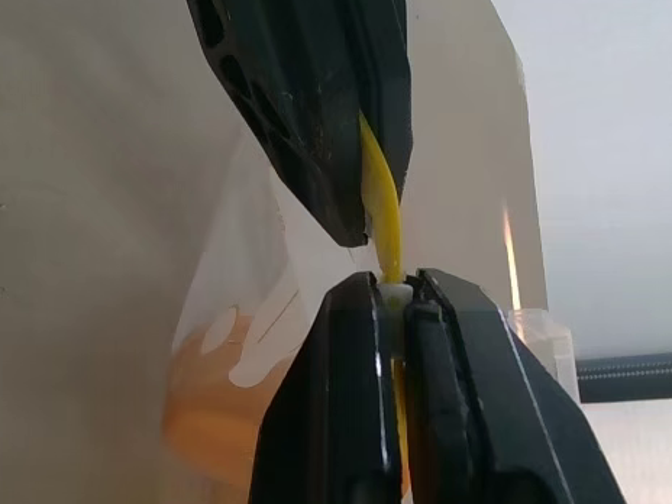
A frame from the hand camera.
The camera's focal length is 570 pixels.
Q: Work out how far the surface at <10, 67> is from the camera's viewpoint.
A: Its depth is about 0.155 m.
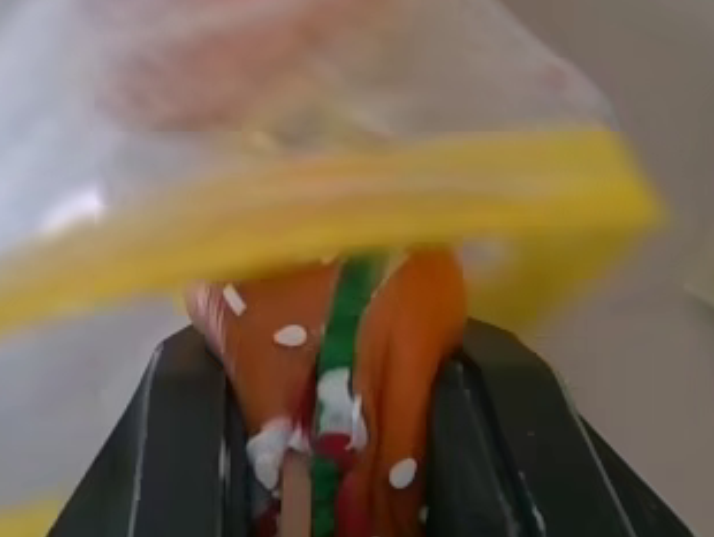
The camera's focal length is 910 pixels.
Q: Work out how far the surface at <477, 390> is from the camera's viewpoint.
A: Its depth is about 0.074 m.
